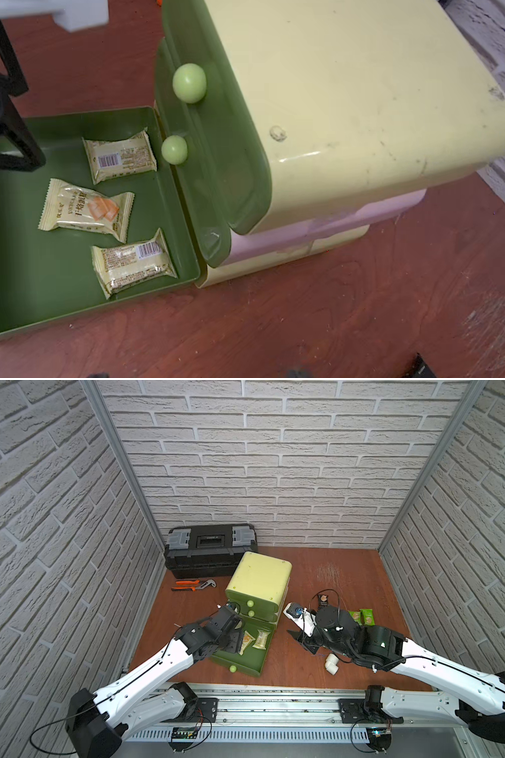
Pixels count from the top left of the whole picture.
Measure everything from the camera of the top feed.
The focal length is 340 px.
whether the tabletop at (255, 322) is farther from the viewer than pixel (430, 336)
No.
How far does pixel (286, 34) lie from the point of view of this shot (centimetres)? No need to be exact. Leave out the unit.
22
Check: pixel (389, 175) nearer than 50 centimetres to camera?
Yes.
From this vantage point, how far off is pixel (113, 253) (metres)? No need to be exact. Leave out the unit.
0.32
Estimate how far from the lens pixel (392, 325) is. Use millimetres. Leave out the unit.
424
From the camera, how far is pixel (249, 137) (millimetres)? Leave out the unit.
187
